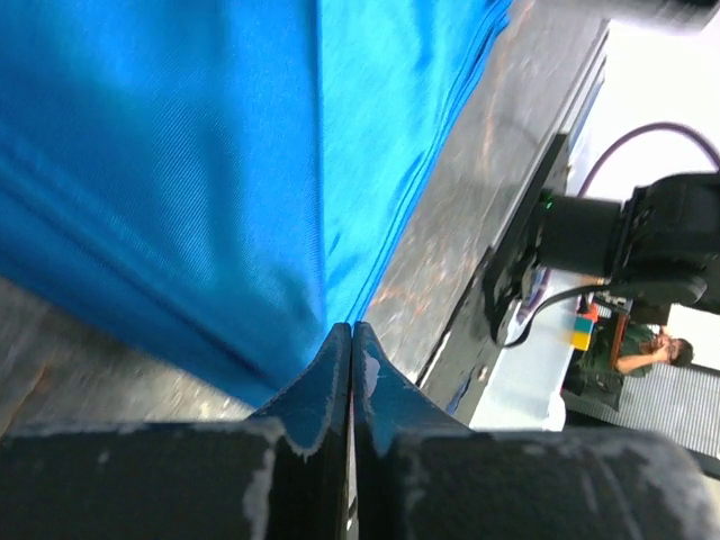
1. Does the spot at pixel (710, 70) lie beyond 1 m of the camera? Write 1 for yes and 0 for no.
0
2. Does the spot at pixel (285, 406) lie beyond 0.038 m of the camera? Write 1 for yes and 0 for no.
1
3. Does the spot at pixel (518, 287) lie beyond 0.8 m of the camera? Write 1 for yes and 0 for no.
0
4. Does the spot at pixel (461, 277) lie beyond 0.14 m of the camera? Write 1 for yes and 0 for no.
1
